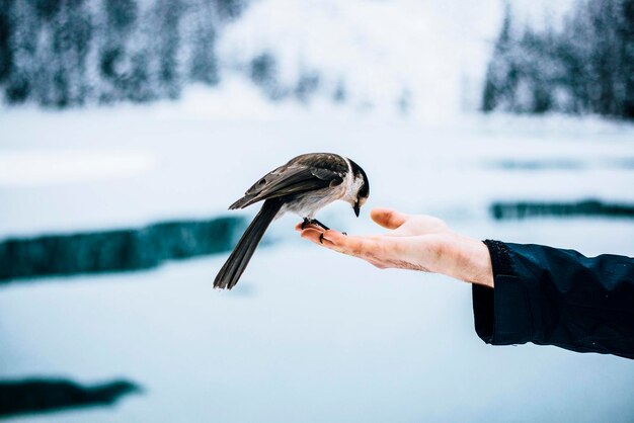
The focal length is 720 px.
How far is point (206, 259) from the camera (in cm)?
107.5
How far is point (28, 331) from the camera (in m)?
1.038
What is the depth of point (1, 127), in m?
1.035
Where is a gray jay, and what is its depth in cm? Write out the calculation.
Pixel: (295, 197)
Endpoints: (214, 280), (349, 159)
Apparent size = √((349 - 214)² + (280 - 159)²) = 181 px
Actual size ≈ 20.5 cm
Distance from the camera = focal length · actual size / apparent size = 720 · 20.5 / 181 = 81.5 cm
